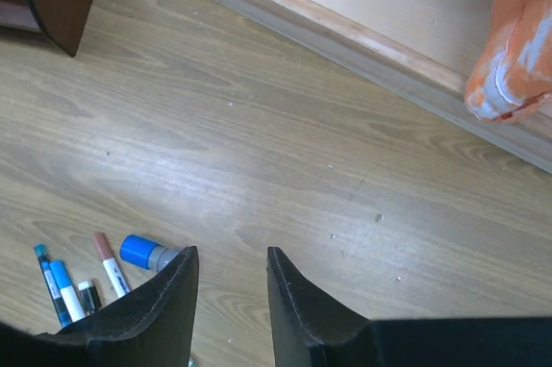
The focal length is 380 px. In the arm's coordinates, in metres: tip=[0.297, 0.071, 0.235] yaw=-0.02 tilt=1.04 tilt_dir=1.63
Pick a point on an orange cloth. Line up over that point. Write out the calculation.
Orange cloth: at (510, 83)
Going straight down, the gripper lands at: (272, 261)
Gap right in the picture ≈ 0.171 m
Gap up in the picture ≈ 0.114 m
Picture right, in the arm's axes = (cos(yaw), sin(yaw)) = (cos(-0.02), sin(-0.02)) = (1.000, -0.020)
Picture up, in the arm's axes = (-sin(yaw), cos(yaw)) = (0.020, 1.000)
Move = gap right × picture right + gap up × picture up = 0.171 × (1.000, -0.020) + 0.114 × (0.020, 1.000) = (0.173, 0.111) m
New position = tip + move = (0.297, 0.071) + (0.173, 0.111) = (0.470, 0.182) m
Distance to move = √(0.173² + 0.111²) = 0.206 m
Lined up already (within 0.02 m)? 0.206 ≥ 0.02, so no
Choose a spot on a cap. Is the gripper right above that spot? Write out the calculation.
Cap: at (136, 249)
Going straight down, the gripper lands at: (272, 261)
Gap right in the picture ≈ -0.127 m
Gap up in the picture ≈ 0.012 m
Picture right, in the arm's axes = (cos(yaw), sin(yaw)) = (cos(-0.02), sin(-0.02)) = (1.000, -0.020)
Picture up, in the arm's axes = (-sin(yaw), cos(yaw)) = (0.020, 1.000)
Move = gap right × picture right + gap up × picture up = -0.127 × (1.000, -0.020) + 0.012 × (0.020, 1.000) = (-0.127, 0.015) m
New position = tip + move = (0.297, 0.071) + (-0.127, 0.015) = (0.170, 0.086) m
Distance to move = √((-0.127)² + 0.015²) = 0.128 m
Lined up (within 0.02 m)? 0.128 ≥ 0.02, so no
